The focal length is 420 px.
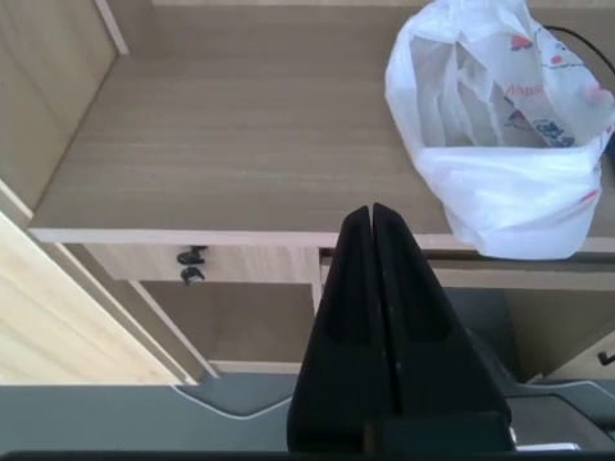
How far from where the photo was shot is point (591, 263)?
1.728 feet

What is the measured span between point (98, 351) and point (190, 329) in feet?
0.56

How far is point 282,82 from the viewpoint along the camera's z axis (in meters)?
0.61

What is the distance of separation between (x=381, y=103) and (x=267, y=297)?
63.9 cm

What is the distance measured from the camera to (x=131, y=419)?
1.04 m

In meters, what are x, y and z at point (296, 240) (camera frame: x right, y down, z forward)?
(-0.012, 0.010, 0.470)

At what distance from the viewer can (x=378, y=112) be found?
0.57 meters

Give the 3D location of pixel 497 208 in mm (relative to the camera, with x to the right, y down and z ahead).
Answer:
(181, -21, 389)

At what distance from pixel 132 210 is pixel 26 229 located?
12.3 centimetres

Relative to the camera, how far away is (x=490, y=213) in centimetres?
39.2

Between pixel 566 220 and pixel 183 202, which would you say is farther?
pixel 183 202

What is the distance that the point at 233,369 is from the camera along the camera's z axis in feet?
3.44

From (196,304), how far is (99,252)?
1.256 feet

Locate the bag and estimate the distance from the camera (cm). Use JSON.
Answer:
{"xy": [502, 122], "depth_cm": 54.0}

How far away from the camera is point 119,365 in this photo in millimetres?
876

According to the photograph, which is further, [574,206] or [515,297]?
[515,297]

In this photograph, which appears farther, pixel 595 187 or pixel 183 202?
pixel 183 202

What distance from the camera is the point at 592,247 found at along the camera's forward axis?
449 mm
